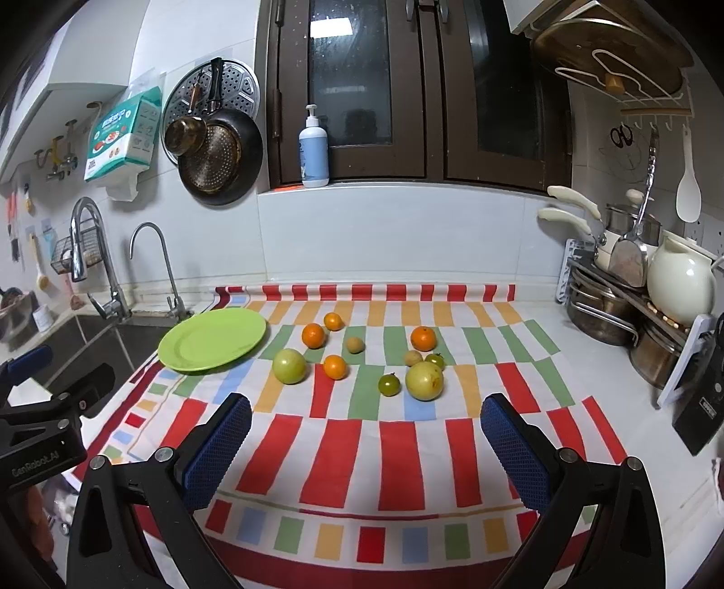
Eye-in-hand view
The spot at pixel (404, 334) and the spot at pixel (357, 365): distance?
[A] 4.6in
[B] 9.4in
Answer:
[A] 4.6in
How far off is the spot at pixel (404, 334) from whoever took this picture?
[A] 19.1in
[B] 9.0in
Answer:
[A] 19.1in
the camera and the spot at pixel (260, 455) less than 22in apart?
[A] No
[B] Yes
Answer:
[B] Yes
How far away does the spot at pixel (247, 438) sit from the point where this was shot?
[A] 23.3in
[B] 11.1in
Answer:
[B] 11.1in
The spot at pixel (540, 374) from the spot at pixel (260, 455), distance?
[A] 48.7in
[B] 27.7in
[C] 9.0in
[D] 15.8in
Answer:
[D] 15.8in
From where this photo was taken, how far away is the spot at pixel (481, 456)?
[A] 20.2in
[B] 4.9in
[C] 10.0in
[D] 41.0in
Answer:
[C] 10.0in
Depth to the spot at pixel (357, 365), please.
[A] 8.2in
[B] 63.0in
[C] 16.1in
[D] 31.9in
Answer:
[C] 16.1in
